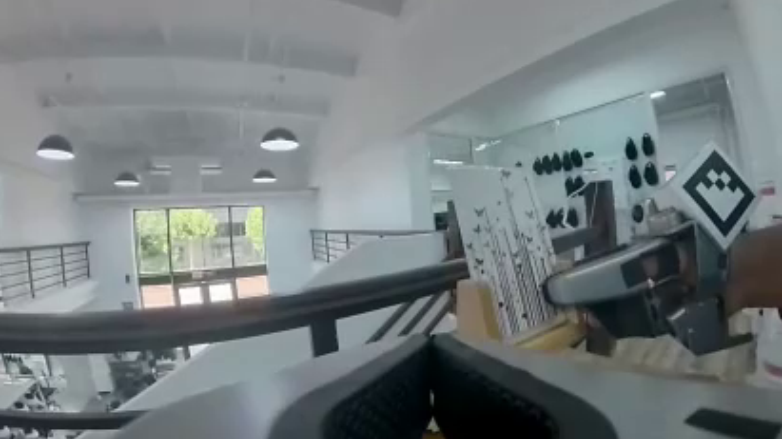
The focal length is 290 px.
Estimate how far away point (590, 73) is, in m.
2.500
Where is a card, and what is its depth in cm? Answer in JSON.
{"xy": [503, 244], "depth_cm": 20.6}
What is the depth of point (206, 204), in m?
5.161
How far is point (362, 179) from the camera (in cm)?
468.6
